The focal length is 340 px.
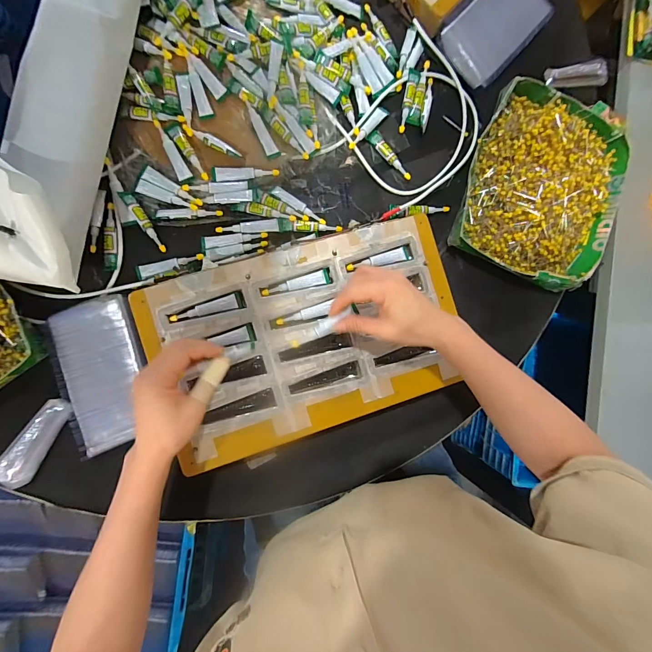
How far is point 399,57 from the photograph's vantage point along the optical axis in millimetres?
486

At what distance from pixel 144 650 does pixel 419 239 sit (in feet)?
2.822

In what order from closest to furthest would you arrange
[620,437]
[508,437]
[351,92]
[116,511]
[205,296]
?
[116,511], [508,437], [205,296], [351,92], [620,437]

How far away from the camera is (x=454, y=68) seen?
490 millimetres

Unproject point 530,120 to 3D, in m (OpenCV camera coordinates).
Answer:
(0.287, -0.288, 0.477)

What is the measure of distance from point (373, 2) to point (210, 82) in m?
0.270

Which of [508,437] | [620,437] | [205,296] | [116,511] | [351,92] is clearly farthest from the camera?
[620,437]

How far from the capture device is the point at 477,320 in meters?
0.493

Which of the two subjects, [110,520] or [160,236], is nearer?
[110,520]

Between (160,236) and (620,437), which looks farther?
(620,437)

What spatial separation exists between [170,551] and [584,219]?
33.35 inches

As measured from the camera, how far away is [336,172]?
0.473m

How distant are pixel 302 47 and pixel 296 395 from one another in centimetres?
45.7

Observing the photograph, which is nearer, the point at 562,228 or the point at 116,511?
the point at 116,511

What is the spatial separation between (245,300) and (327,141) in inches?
9.86

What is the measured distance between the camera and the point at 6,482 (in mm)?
391

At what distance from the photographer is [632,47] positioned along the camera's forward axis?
0.544m

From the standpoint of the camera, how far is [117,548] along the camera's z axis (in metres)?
0.306

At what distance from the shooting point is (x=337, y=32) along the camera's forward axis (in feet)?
1.542

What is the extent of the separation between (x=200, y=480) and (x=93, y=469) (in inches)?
5.89

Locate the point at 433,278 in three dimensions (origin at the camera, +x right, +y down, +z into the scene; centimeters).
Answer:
(14.0, -6.2, 44.5)

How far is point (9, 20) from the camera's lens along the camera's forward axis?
1.117 ft

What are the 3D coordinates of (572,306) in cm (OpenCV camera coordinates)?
(49.2, -4.0, 68.0)
